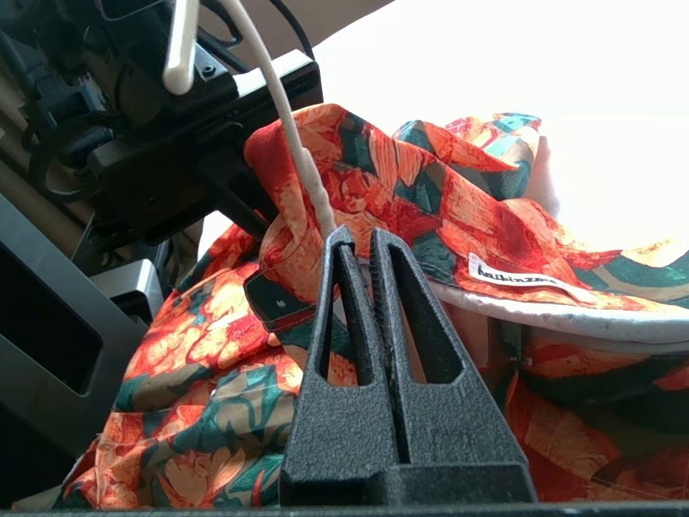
the surface at 250,192 / the surface at 237,323 distance	0.201 metres
depth reading for the surface at 44,486	0.344 metres
the surface at 62,457 depth from viewpoint	0.340 metres
estimated depth of the surface at 424,48	0.584 metres
range offset the surface at 644,177 behind the surface at 560,449	0.083 metres
depth of the surface at 237,323	0.382 metres
